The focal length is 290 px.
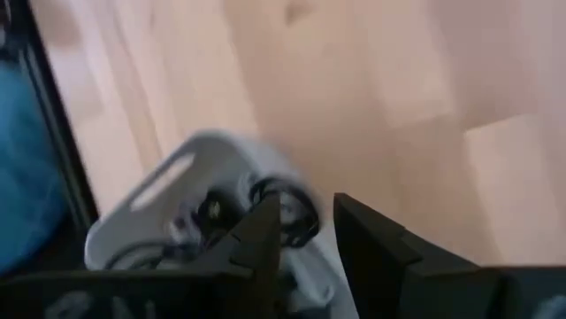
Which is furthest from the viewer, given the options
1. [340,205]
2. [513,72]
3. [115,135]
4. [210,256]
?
[115,135]

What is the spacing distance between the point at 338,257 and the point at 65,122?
0.294 metres

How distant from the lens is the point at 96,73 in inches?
10.76

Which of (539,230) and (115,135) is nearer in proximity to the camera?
(539,230)

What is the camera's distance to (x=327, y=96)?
0.222 m

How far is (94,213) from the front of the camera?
289mm

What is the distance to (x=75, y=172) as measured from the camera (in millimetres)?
287

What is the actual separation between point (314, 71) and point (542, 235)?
0.642ft

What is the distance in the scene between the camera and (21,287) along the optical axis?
0.113 ft

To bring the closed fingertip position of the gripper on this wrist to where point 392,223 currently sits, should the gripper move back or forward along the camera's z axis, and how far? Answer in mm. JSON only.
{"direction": "back", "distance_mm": 27}

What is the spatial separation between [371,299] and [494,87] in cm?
19.1

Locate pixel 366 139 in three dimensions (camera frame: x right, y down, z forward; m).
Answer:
(0.063, -0.015, 0.218)

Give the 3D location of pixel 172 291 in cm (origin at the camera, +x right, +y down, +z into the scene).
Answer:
(-1.3, 1.6, 3.5)

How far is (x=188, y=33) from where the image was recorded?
24.6 cm

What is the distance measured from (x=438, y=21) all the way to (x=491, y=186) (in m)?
0.121

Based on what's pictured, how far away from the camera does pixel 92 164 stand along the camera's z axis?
28.4 cm

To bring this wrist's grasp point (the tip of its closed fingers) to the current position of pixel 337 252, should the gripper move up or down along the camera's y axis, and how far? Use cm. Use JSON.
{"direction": "down", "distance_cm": 5.5}

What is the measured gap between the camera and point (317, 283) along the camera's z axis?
0.228 metres

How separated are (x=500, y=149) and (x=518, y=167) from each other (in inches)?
0.68

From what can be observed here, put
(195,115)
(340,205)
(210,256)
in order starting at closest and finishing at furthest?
(210,256) < (340,205) < (195,115)

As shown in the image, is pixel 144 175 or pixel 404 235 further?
pixel 144 175

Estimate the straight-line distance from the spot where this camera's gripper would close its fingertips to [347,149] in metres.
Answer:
0.122

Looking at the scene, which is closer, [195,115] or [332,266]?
[332,266]

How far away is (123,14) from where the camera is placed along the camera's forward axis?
0.855ft

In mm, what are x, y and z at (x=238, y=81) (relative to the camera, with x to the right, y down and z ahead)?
(-36, -64, 239)

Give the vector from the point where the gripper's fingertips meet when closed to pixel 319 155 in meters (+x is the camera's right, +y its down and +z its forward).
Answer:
(0.019, -0.021, 0.118)

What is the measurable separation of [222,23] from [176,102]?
0.078 meters
